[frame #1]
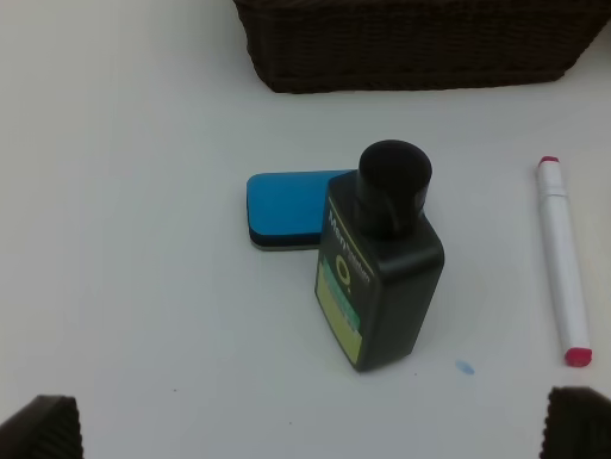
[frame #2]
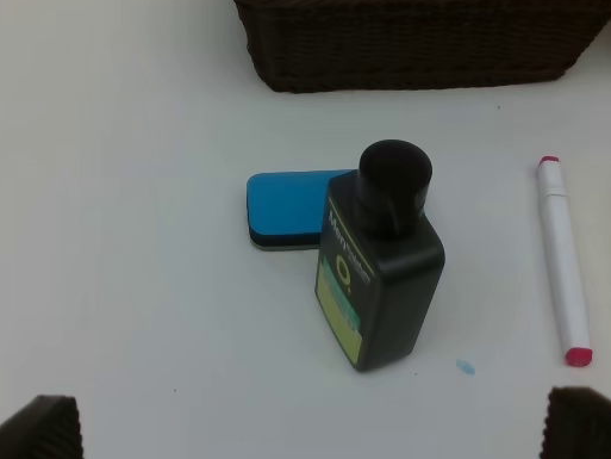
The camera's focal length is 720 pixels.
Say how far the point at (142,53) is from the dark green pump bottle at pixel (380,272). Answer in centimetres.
30.6
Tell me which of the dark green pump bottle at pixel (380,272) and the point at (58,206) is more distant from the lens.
point at (58,206)
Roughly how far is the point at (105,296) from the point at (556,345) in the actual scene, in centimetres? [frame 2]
26.2
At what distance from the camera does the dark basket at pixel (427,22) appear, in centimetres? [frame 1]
47.2
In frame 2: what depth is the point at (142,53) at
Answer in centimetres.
54.0
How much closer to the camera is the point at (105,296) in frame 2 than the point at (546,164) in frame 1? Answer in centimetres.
7.3
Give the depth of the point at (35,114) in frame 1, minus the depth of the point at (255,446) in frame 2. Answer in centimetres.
12.5
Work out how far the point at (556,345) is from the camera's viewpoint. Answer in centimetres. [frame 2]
42.1
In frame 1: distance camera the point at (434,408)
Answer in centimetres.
39.3
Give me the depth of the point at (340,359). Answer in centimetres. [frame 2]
40.5
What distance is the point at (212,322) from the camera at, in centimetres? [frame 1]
41.3
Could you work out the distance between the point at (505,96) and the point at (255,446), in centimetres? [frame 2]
32.3
